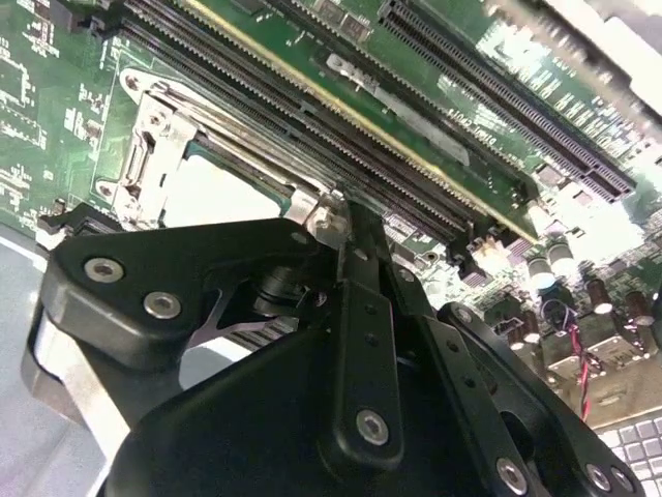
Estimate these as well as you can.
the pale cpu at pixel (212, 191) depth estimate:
15.6 cm
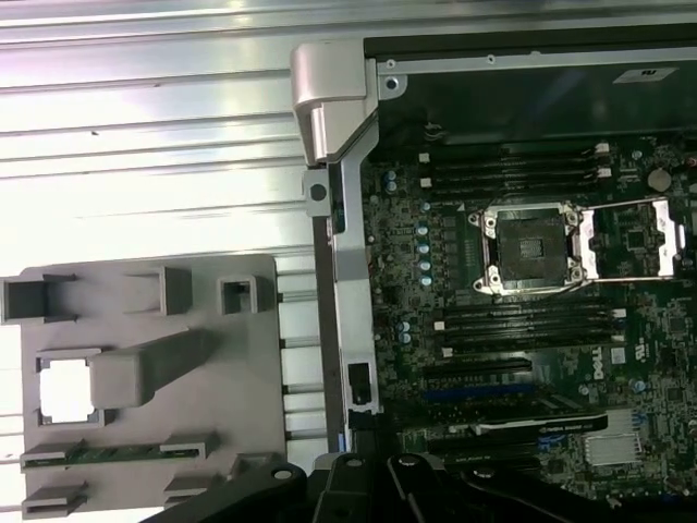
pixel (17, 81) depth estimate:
37.7 cm
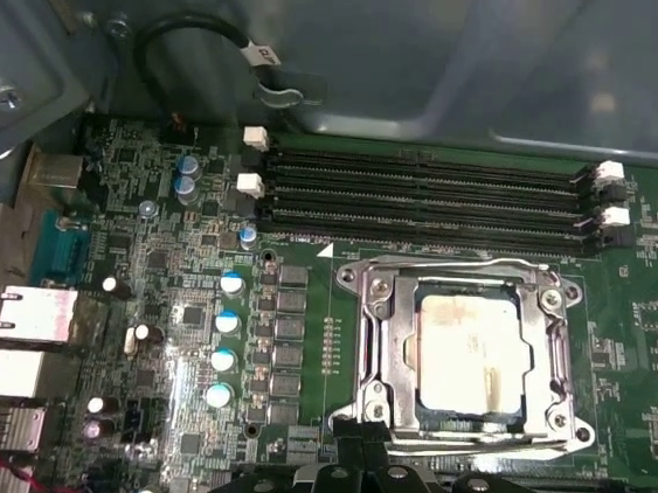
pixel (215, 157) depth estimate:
20.0 cm
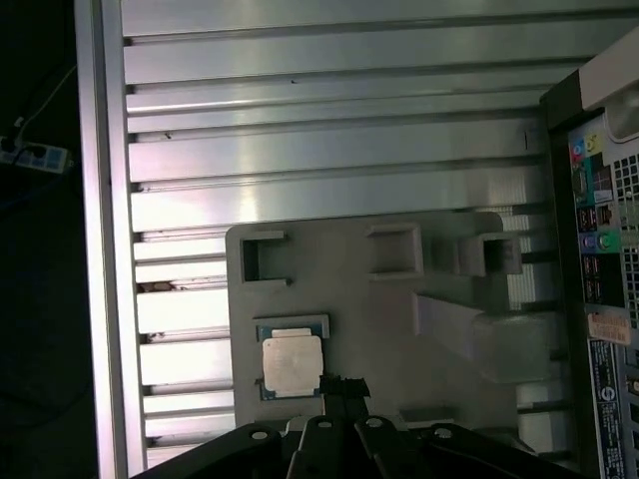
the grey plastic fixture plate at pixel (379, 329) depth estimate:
30.4 cm
